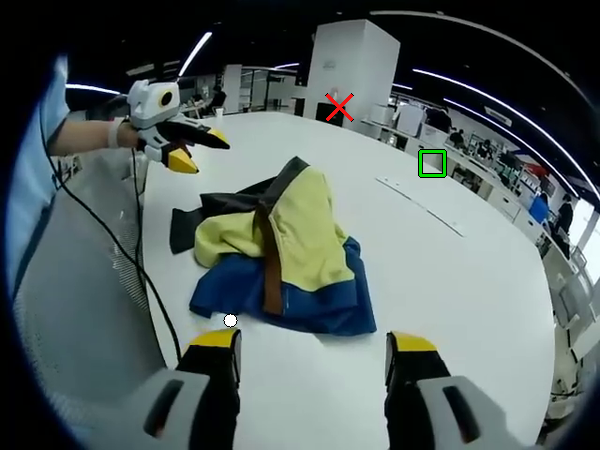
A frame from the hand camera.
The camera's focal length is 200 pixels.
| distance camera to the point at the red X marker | 224.1 cm. |
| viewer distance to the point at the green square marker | 184.0 cm. |
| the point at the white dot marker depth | 18.0 cm. |
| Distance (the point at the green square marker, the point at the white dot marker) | 243.3 cm. |
